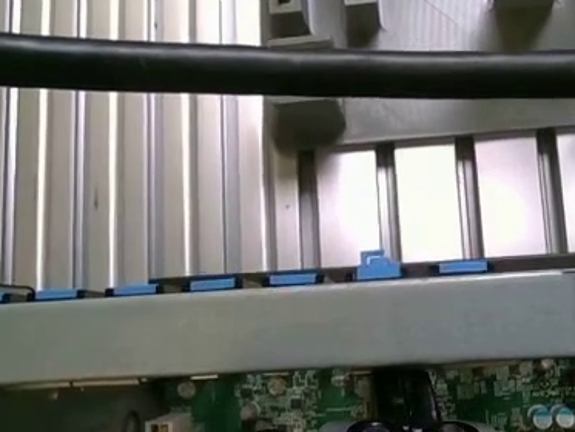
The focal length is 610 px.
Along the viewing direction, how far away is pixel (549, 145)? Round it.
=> Its depth is about 28 centimetres.
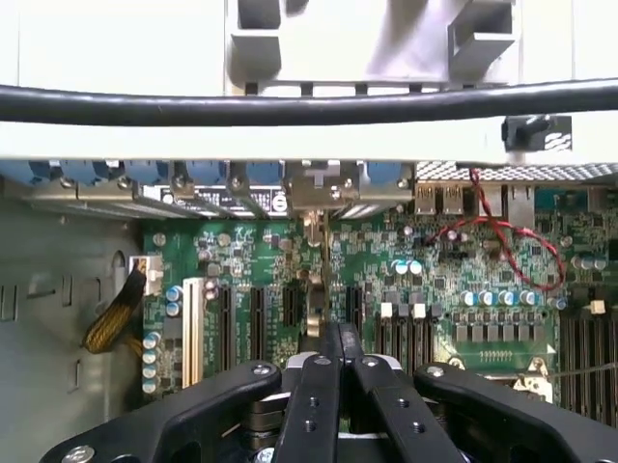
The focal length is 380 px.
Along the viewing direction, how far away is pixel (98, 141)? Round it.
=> Its depth is about 10 centimetres.
